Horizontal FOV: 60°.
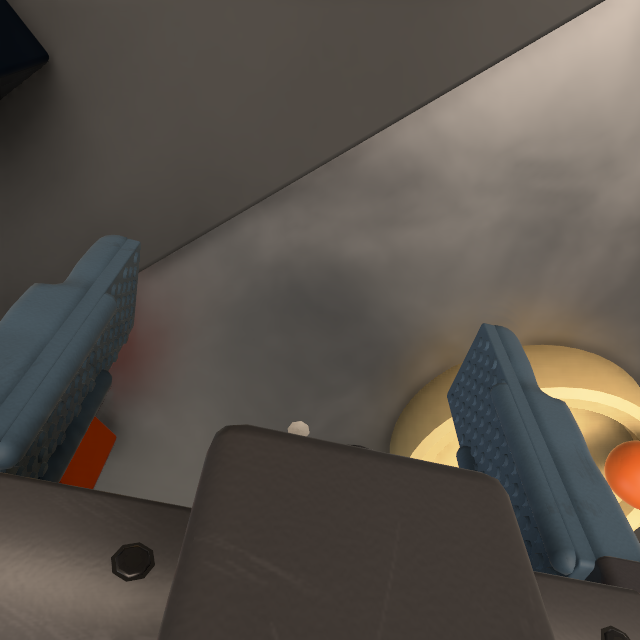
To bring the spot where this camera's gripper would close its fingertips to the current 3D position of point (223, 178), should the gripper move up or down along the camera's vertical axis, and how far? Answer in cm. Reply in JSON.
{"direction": "up", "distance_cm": 4.9}

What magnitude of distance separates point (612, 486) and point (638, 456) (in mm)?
16

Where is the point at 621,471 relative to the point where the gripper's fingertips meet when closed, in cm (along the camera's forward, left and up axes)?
(6.0, -12.2, -5.8)

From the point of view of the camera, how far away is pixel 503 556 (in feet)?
0.163

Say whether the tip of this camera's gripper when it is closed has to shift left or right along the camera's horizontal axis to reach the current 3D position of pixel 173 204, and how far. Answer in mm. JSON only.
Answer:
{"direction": "left", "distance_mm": 47}

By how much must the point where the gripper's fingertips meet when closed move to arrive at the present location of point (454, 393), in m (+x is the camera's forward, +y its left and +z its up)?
(0.006, -0.044, -0.021)

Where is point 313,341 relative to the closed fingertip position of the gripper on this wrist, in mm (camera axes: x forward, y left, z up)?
(84, -1, -8)

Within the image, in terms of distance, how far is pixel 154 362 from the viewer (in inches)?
9.86

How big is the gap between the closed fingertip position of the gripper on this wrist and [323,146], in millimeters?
62

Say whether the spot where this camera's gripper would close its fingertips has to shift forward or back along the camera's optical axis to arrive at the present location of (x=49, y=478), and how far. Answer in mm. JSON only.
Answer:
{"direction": "back", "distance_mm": 51}

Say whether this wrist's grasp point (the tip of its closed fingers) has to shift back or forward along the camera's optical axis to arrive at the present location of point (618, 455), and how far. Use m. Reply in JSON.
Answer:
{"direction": "forward", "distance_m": 0.063}

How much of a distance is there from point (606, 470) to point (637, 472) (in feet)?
0.041

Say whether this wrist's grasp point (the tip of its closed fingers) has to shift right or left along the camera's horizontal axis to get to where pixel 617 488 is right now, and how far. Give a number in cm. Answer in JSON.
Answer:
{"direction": "right", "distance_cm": 12.1}

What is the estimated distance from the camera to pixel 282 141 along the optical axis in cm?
18.1

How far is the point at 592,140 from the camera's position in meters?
0.193

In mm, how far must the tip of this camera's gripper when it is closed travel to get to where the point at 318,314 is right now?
76

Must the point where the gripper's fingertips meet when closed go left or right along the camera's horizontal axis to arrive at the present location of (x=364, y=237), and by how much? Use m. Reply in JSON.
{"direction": "right", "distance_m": 0.021}

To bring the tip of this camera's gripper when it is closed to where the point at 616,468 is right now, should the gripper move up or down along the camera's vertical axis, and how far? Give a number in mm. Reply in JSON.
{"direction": "down", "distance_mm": 58}

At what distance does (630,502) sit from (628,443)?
23 millimetres

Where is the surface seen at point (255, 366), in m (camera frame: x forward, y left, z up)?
(0.250, 0.029, -0.021)
